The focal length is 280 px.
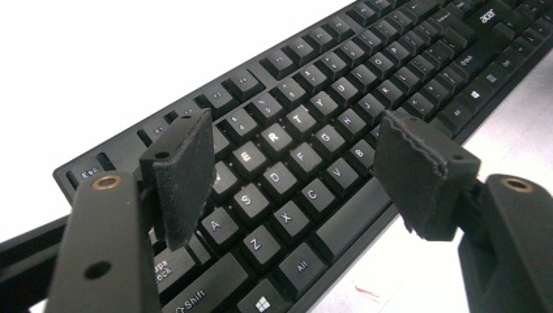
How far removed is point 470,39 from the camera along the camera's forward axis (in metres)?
0.213

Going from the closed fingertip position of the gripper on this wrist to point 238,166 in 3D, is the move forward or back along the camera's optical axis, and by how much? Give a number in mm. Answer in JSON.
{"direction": "forward", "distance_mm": 39}

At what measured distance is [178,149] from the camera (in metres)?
0.083

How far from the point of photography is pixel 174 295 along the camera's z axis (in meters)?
0.121

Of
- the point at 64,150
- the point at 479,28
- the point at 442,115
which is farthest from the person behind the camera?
the point at 479,28

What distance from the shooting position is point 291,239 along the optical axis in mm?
134

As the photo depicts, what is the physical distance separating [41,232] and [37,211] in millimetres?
102

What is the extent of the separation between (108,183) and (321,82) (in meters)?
0.134

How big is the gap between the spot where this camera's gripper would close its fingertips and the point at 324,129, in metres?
0.058

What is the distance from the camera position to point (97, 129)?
16.7cm

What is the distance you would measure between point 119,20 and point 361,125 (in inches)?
7.52

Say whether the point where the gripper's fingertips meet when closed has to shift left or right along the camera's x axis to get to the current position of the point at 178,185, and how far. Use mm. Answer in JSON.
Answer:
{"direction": "left", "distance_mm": 32}

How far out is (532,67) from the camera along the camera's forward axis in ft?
0.717

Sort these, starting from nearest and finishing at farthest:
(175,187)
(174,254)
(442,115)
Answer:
(175,187)
(174,254)
(442,115)

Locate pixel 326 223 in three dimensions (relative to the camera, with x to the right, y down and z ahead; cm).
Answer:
(2.5, 3.3, 13.9)

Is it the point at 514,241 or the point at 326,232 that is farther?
the point at 326,232

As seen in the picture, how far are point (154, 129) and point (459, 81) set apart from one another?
197mm

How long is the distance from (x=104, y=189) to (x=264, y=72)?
0.127 meters

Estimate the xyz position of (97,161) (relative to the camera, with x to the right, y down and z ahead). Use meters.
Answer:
(-0.089, 0.002, 0.139)

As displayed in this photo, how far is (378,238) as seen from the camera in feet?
0.514

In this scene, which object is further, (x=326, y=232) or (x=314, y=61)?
(x=314, y=61)

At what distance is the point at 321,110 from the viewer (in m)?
0.166

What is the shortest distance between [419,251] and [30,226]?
0.670ft

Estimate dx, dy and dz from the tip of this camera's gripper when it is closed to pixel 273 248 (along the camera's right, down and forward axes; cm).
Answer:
(-0.6, 4.7, 2.3)

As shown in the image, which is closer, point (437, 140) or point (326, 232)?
point (437, 140)

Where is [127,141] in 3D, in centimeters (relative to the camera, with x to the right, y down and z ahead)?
(-7.8, -0.8, 14.7)

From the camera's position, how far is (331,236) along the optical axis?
0.451 feet
